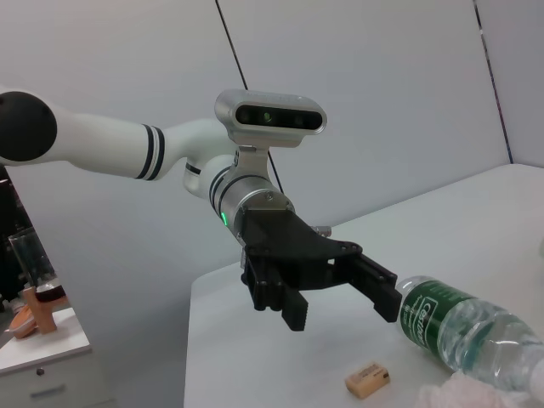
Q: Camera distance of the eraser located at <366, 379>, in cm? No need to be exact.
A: 43 centimeters
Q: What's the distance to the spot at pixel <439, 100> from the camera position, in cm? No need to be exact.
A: 89 centimeters
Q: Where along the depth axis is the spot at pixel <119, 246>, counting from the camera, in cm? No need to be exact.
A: 87 centimeters
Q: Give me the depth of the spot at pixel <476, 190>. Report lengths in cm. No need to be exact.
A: 84 centimeters
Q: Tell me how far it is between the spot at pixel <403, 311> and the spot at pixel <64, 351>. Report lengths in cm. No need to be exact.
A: 119 centimeters
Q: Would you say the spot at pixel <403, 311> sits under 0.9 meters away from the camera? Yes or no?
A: yes
